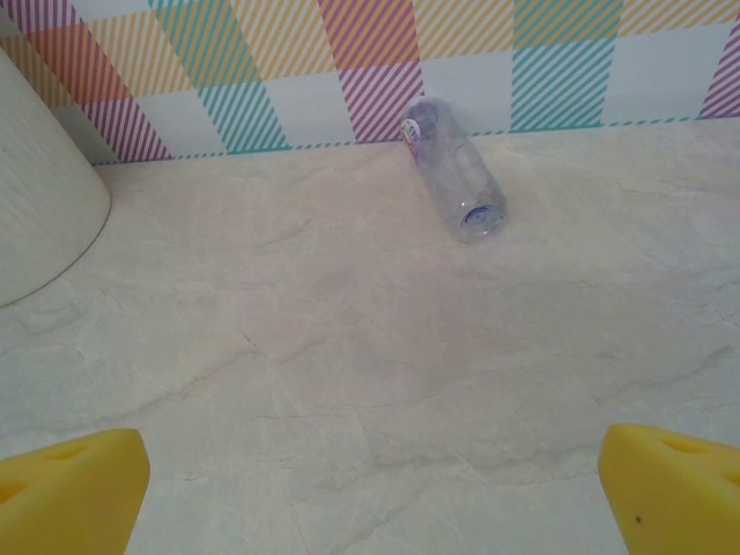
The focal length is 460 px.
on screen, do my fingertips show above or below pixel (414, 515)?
Above.

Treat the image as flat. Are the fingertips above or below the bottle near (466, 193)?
Below.

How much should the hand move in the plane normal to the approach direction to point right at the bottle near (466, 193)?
Right by 7.9 cm; down by 2.7 cm.

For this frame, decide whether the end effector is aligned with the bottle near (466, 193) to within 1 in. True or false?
False.

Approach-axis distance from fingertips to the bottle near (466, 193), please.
29.0 cm.

